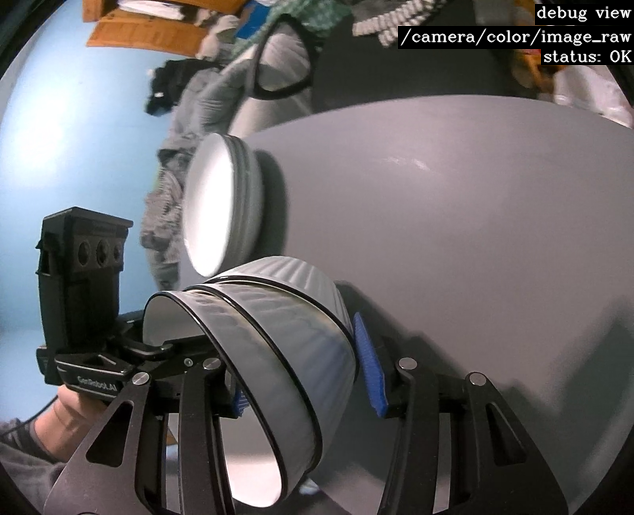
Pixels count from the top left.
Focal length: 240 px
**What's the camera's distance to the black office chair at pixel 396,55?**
The black office chair at pixel 396,55 lies at roughly 12.6 in from the camera.

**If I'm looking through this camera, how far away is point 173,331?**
From where the picture was taken, point 173,331 is about 5.1 in away.

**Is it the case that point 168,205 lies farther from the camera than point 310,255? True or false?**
true

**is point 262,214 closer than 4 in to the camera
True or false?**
false

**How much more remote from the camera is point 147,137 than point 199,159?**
The additional distance from the camera to point 147,137, beyond point 199,159, is 48.2 in.

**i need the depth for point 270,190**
In this image, the depth of point 270,190 is roughly 9.4 in.

